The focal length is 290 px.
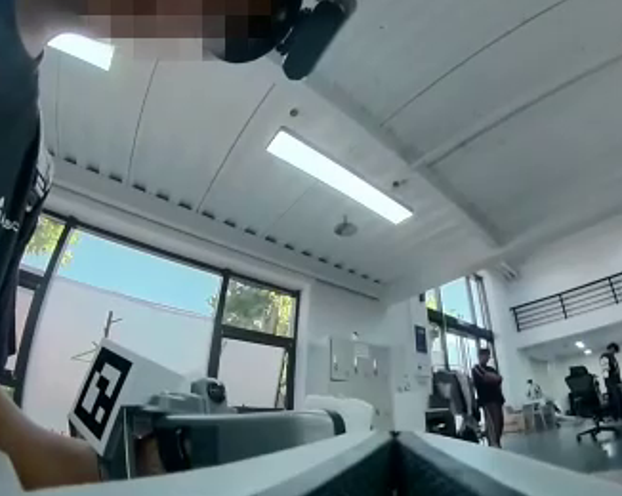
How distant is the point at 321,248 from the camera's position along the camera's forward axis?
138.23 inches

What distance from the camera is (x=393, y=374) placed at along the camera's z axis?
3.441 meters

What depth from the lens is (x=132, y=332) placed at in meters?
2.732

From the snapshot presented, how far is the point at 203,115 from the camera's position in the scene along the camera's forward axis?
2.105 m

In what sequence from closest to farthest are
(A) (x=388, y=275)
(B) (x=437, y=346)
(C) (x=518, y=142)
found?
1. (C) (x=518, y=142)
2. (A) (x=388, y=275)
3. (B) (x=437, y=346)

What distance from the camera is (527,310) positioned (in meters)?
4.697

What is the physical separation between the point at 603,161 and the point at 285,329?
3.887 m

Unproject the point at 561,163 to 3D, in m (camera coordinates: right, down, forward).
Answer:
(2.119, -0.839, 1.888)

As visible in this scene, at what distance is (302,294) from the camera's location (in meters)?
3.678

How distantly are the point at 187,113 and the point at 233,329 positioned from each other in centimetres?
217.1

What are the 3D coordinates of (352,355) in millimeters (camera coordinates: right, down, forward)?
(406, 1156, 2953)

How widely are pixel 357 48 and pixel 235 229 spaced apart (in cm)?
220.5

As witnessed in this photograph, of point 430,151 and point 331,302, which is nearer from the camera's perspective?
point 430,151

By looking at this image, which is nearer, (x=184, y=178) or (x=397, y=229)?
(x=184, y=178)

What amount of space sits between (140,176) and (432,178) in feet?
8.583

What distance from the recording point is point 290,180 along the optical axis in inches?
101.69

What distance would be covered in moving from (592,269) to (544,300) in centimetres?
120.2

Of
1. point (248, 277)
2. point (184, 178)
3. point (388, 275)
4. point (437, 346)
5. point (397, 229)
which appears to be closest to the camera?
point (184, 178)

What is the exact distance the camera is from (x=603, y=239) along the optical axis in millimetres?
3956

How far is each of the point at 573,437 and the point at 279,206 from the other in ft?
16.894

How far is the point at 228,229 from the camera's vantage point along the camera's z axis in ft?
10.517

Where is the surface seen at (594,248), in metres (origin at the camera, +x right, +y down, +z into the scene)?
(5.640, -0.163, 4.057)

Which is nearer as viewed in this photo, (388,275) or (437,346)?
(388,275)
